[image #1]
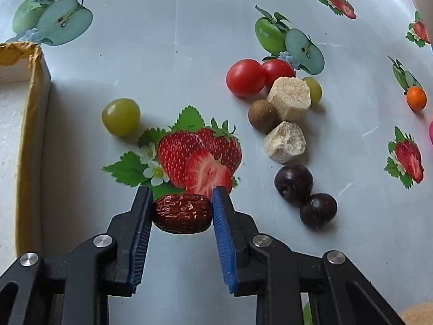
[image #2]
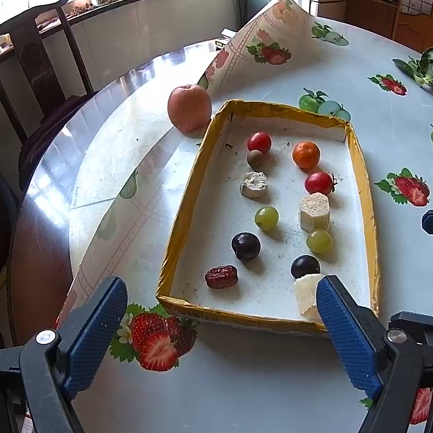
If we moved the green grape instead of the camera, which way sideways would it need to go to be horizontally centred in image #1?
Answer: right
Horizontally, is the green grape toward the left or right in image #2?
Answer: right
